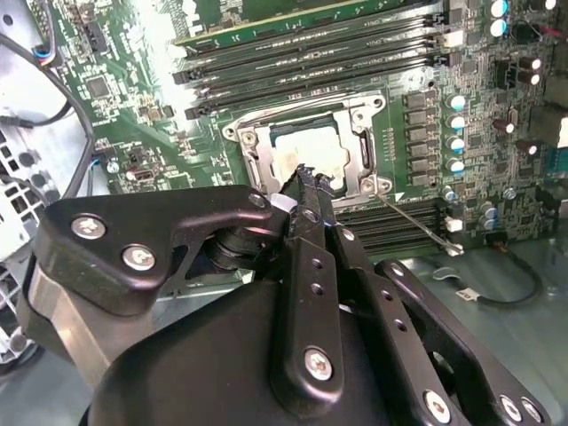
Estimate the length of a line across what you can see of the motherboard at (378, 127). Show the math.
True size ≈ 27.9 cm
Opposite edges: (95, 127), (559, 127)
Size in pixels = 559 − 95 = 464 px
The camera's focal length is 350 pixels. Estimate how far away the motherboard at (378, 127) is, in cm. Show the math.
Depth = focal length × true size ÷ size in pixels = 350 × 27.9 ÷ 464 = 21.0 cm
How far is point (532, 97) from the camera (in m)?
0.207
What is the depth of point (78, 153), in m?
0.254
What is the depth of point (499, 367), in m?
0.089
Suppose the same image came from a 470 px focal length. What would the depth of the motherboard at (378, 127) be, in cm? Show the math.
Depth = focal length × true size ÷ size in pixels = 470 × 27.9 ÷ 464 = 28.3 cm
